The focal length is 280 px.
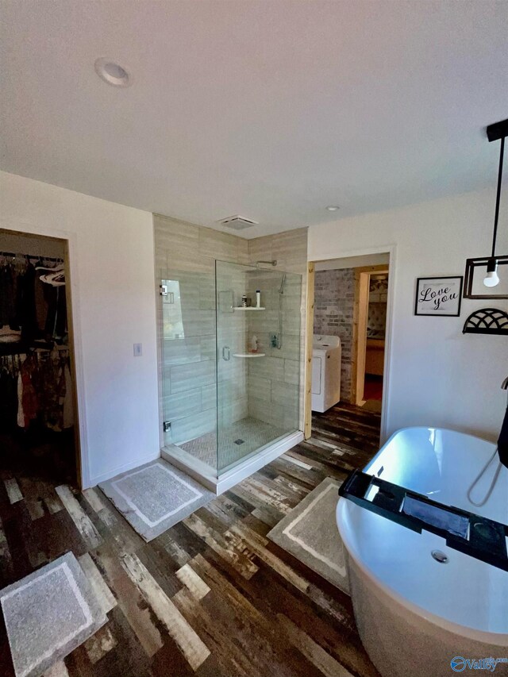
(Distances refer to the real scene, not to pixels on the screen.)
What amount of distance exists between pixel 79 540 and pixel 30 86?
101 inches

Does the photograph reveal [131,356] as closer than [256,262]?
Yes

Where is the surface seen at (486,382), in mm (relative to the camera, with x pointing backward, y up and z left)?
(-2229, -355, -1861)

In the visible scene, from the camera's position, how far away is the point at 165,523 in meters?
2.08

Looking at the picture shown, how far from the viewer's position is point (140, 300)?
2713mm

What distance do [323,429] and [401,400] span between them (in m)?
1.36

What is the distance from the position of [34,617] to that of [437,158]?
11.2ft

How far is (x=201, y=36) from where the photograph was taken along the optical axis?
933 millimetres

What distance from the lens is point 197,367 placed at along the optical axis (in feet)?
10.9

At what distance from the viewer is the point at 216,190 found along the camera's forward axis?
2160 millimetres

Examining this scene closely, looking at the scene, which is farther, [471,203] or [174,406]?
[174,406]

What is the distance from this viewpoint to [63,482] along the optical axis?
2525mm

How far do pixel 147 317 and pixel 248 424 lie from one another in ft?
5.94

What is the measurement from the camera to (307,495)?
2414 millimetres

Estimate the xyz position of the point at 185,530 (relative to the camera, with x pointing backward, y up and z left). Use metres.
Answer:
(-2.01, -1.39, 0.50)

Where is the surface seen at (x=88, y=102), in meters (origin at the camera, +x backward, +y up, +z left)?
(-1.23, 1.04, 0.73)

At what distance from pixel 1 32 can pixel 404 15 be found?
4.24ft

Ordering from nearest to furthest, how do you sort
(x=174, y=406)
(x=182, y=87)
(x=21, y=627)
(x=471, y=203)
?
(x=182, y=87), (x=21, y=627), (x=471, y=203), (x=174, y=406)

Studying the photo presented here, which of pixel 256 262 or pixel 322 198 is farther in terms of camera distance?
pixel 256 262

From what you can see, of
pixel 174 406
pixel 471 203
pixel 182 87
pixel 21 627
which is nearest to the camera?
pixel 182 87

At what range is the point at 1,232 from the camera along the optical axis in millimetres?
2045

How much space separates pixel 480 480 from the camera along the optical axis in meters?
2.10

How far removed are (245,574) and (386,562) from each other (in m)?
0.85
